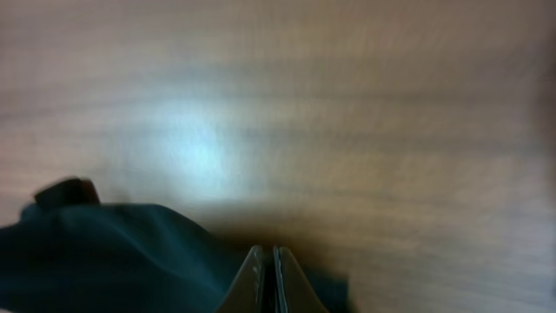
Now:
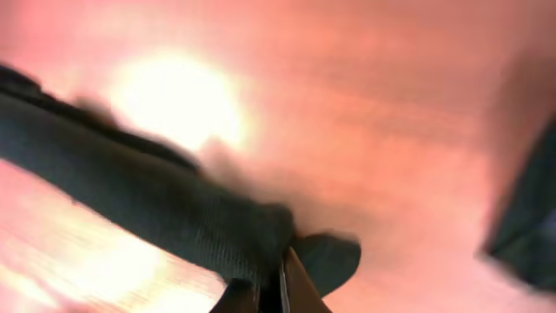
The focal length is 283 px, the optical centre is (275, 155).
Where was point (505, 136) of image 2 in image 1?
out of view
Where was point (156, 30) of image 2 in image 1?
[118, 65]
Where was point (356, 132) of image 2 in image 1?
[364, 150]
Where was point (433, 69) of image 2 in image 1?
[450, 54]
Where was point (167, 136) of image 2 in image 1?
[145, 184]
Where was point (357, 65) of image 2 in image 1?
[352, 65]
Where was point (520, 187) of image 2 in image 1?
out of view
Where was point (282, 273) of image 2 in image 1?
on the gripper
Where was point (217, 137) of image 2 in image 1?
[200, 179]
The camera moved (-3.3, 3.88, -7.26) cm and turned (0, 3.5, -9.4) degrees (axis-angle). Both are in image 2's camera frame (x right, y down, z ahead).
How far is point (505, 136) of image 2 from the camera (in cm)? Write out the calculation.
Same point in image 1: out of view, so can't triangulate
Estimated depth ≈ 33.2 cm
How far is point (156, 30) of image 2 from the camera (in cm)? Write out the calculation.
Same point in image 1: (118, 65)
Lens distortion: small
With the camera's turn undone = (118, 65) rotated by (0, -3.5, 9.4) degrees = (112, 35)
Disparity in x = 112 − 156 = -44 px
Pixels from centre = 112 − 275 = -163 px
Depth = (focal length × move right − pixels from centre × move ahead) / disparity = (283 × (-3.3) − (-163) × (-7.26)) / (-44) = (-933.9 − 1183.38) / (-44) = -2117.28 / (-44) = 48.1 cm
